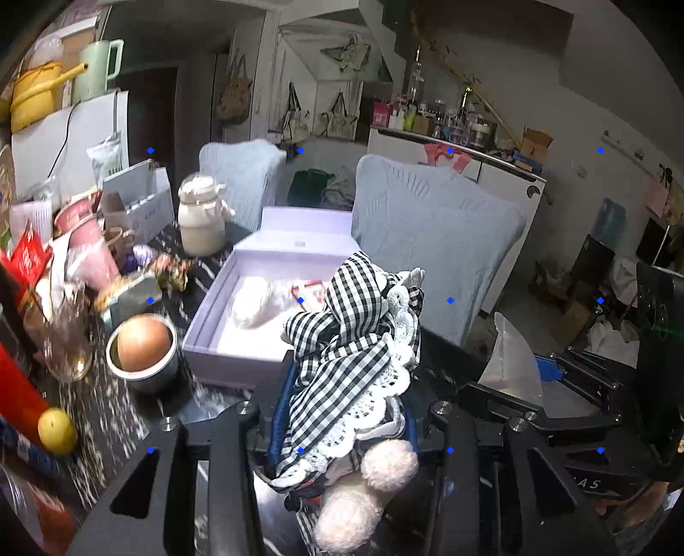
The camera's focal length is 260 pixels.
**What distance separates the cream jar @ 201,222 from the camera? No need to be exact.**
429 mm

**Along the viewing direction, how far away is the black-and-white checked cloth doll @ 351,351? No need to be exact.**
88 mm

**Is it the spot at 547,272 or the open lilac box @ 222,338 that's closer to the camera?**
the open lilac box @ 222,338

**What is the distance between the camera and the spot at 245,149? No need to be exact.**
680 mm

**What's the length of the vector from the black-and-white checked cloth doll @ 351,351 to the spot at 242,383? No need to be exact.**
230 mm

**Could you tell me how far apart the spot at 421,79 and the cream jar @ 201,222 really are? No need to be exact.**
1937 mm

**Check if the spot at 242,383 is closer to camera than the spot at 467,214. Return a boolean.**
true

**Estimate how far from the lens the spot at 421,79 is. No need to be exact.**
1415 mm

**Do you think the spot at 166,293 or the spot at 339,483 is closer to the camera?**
the spot at 339,483

